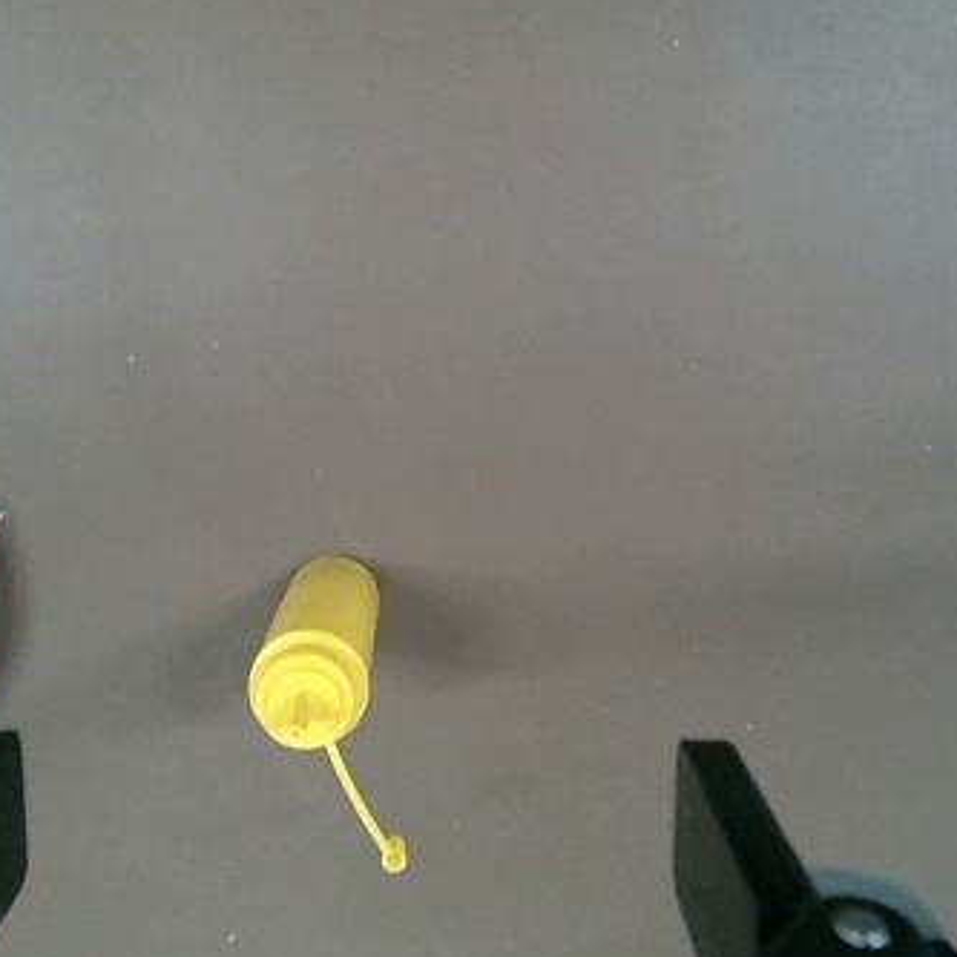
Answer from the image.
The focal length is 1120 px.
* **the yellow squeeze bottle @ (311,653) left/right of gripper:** Left.
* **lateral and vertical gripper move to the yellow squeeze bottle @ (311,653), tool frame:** 0.03 m left, then 0.09 m down.
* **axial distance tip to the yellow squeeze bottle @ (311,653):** 0.26 m.
